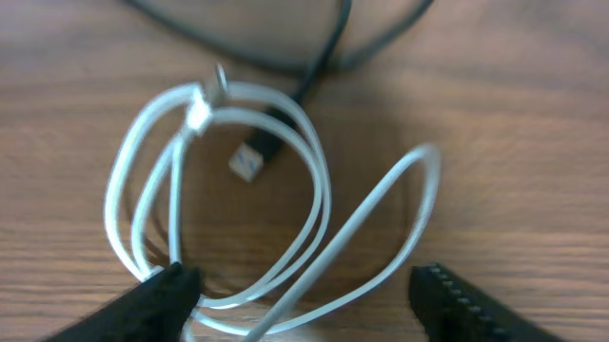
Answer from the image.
In terms of depth, which comes first from the camera: point 216,308 or point 296,32? point 216,308
From the camera's viewpoint, is point 493,317 closer in than point 237,177? Write 1 for yes and 0 for no. 1
Distance from point 296,32 to point 237,177? 8.1 centimetres
Is it point 153,110 or point 146,327 that's farther from the camera? point 153,110
Calculate the distance from point 542,58 to point 493,317. 14.8 centimetres
What's the distance between point 216,308 and point 153,110? 10.1 centimetres
Give me the depth of point 542,58. 15.2 centimetres
